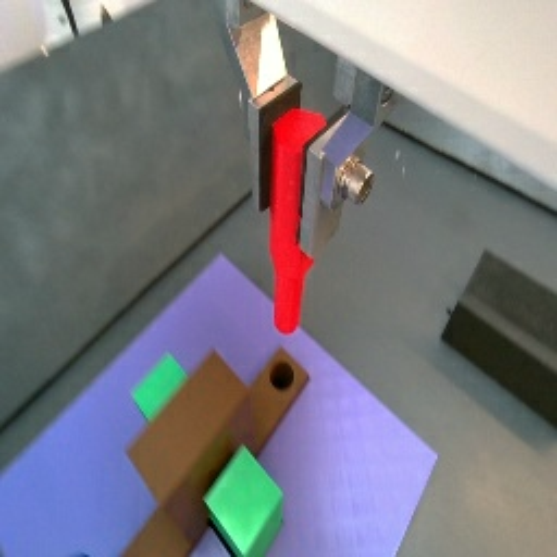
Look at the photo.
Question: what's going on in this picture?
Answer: a metal gripper is holding a red peg above a purple base that has brown and green blocks on it.

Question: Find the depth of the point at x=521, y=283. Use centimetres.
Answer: 34.7

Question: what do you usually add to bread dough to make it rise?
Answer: yeast

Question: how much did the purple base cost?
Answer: can't tell from the photo

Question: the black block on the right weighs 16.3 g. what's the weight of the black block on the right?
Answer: the black block weighs 16.3 g.

